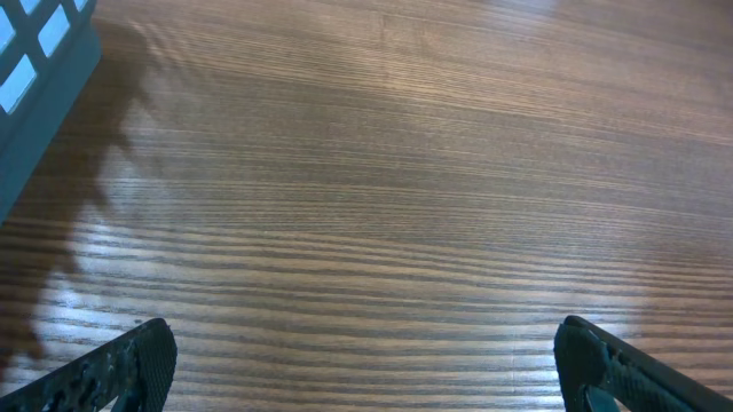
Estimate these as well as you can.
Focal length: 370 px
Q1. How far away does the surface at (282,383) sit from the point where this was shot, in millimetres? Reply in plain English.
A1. The surface at (282,383) is at a depth of 172 millimetres.

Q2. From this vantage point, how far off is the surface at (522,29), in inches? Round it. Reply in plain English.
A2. The depth of the surface at (522,29) is 15 inches.

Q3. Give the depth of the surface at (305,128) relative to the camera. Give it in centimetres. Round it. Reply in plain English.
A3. The distance between the lens and the surface at (305,128) is 25 centimetres.

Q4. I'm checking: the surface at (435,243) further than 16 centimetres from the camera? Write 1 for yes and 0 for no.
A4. 1

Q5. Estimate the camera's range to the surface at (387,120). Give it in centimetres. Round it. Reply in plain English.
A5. The camera is separated from the surface at (387,120) by 27 centimetres.

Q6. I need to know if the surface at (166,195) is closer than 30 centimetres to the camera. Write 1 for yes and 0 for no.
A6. 1

